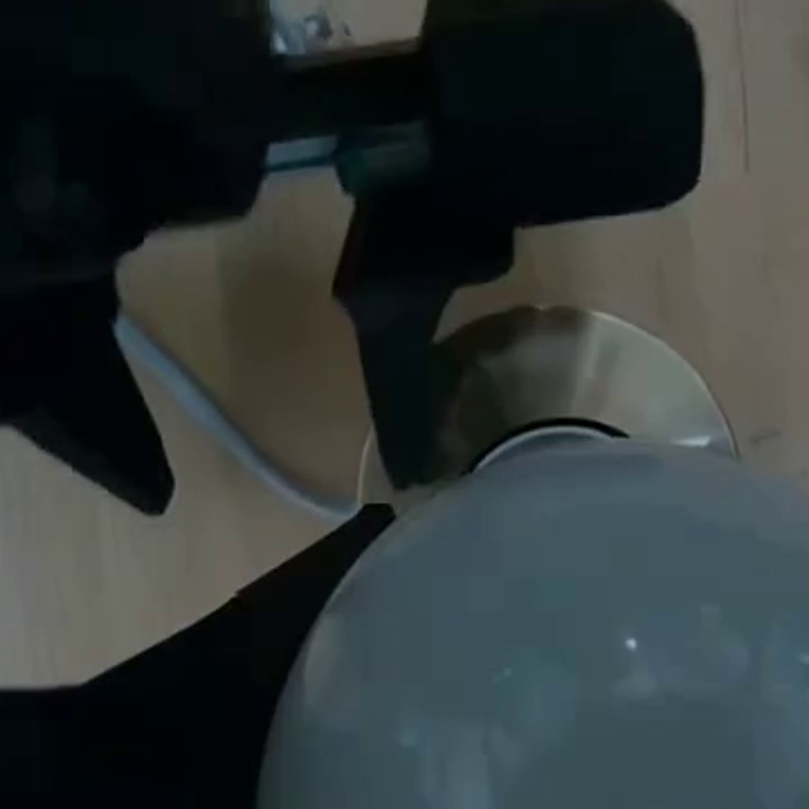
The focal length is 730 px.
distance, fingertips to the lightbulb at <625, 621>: 0.052 meters
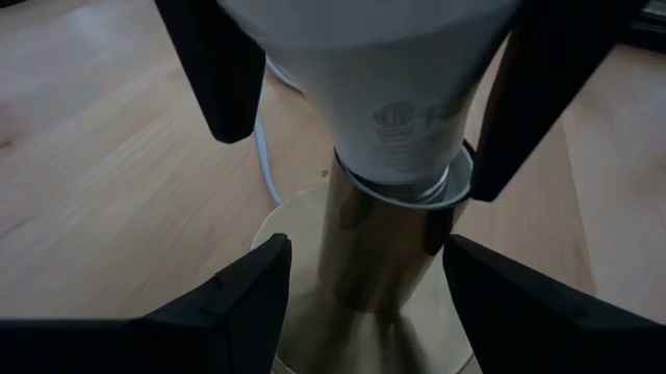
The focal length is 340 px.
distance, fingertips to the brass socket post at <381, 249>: 0.013 meters
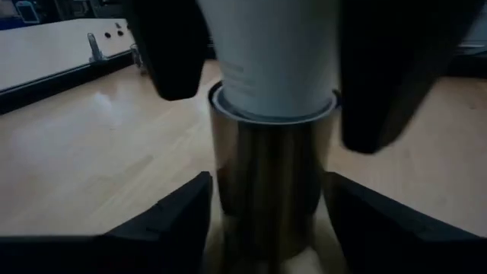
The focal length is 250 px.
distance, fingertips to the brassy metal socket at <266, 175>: 0.024 meters
